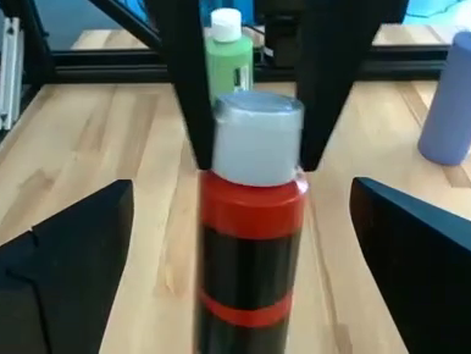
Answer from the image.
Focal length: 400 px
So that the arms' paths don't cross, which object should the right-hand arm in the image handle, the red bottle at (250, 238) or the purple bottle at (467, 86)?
The purple bottle.
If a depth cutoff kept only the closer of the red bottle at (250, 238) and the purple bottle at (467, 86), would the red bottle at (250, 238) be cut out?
No.
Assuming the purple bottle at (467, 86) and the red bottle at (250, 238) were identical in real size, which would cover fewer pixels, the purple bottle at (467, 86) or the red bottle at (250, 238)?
The purple bottle.
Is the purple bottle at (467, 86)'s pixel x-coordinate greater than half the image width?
Yes.
